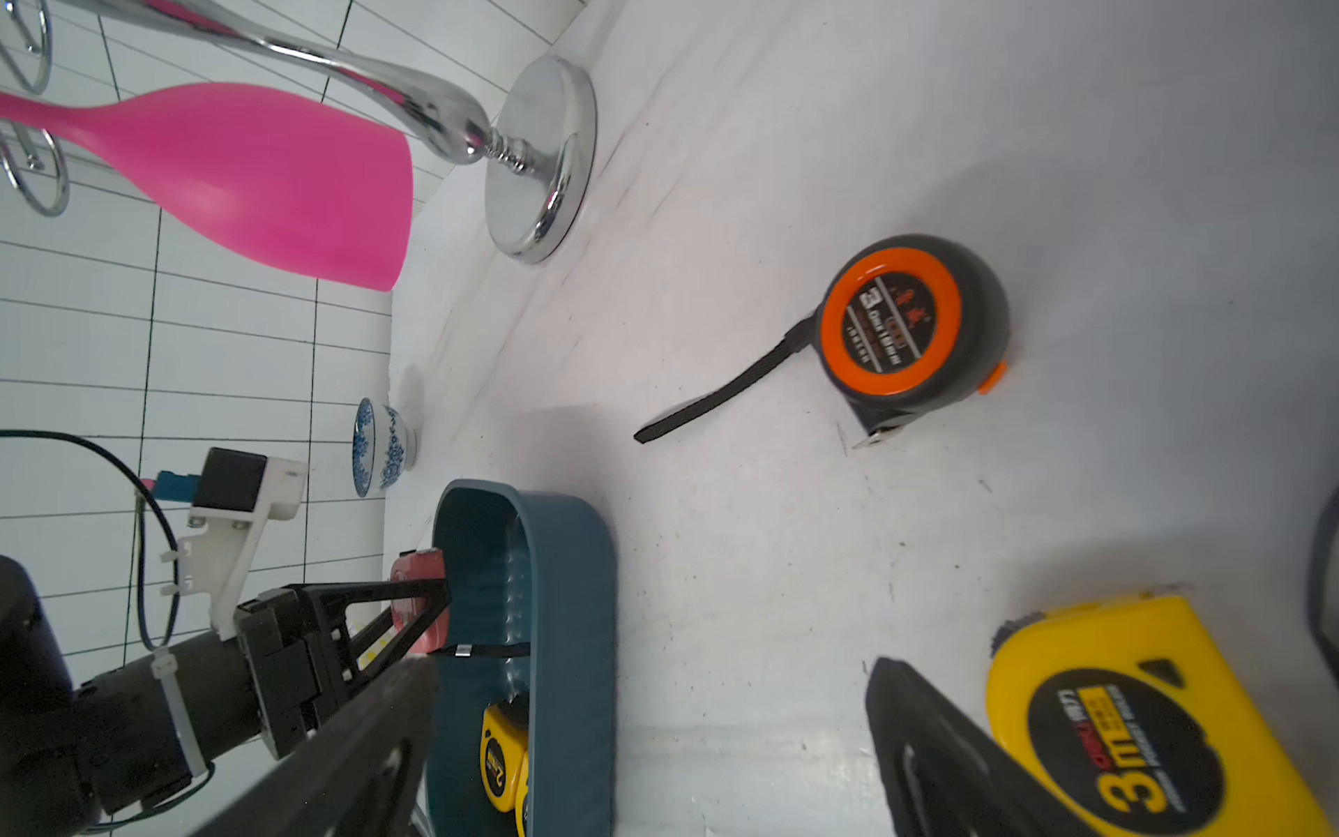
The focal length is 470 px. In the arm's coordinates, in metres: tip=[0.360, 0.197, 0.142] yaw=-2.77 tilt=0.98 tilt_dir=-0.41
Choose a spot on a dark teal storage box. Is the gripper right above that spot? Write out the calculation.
Dark teal storage box: at (499, 570)
Spot straight below the gripper: (891, 598)
Gap right in the image ≈ -0.304 m
Gap up in the image ≈ -0.020 m, after correcting for the viewing angle (in raw pixels, the point is above the landing spot)
Image right, in the arm's axes = (cos(yaw), sin(yaw)) = (cos(-2.77), sin(-2.77)) = (-0.932, -0.363)
Image up, in the arm's axes = (-sin(yaw), cos(yaw)) = (0.363, -0.932)
Move = gap right × image right + gap up × image up = -0.304 × (-0.932, -0.363) + (-0.020) × (0.363, -0.932) = (0.276, 0.129) m
Target = tip + move = (0.360, 0.197) + (0.276, 0.129) = (0.636, 0.326) m
Distance to move = √(0.276² + 0.129²) = 0.305 m
Lined up (within 0.02 m)? 0.305 ≥ 0.02, so no
